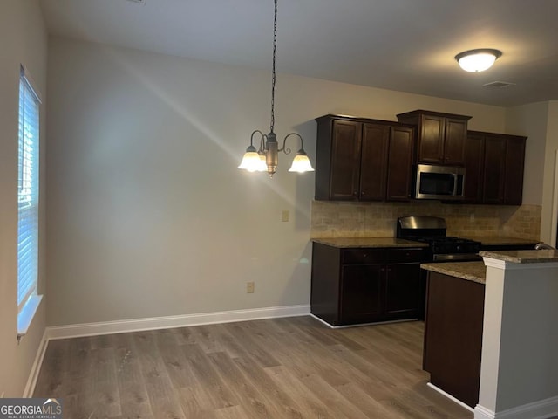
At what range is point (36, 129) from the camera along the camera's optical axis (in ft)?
10.1

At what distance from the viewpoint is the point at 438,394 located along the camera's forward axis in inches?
113

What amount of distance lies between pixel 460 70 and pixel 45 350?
4637 millimetres

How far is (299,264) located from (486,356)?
95.2 inches

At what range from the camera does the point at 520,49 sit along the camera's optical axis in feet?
11.4

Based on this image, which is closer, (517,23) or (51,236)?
(517,23)

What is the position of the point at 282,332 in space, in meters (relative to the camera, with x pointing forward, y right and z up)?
(4.09, 0.04, -1.23)

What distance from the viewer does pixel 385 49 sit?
3584 mm

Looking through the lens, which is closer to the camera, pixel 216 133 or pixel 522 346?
pixel 522 346

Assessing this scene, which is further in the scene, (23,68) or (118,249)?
(118,249)

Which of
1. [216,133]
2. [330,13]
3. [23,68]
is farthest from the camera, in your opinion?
[216,133]

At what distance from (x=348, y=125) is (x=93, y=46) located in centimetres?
261

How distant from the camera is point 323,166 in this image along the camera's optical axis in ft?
14.7

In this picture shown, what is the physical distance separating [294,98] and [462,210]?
9.24 ft

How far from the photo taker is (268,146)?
99.0 inches

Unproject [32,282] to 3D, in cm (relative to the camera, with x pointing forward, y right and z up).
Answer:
(301, -182, -54)

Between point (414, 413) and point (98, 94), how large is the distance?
3649 millimetres

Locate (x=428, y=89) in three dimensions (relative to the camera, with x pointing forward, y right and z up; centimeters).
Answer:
(491, 181, 145)

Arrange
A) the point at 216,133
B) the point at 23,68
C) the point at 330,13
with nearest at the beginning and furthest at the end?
the point at 23,68
the point at 330,13
the point at 216,133

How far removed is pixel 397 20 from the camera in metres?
2.99

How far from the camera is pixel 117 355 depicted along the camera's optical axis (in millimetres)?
3367

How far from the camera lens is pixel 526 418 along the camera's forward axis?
2551 mm

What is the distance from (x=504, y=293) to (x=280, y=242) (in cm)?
252
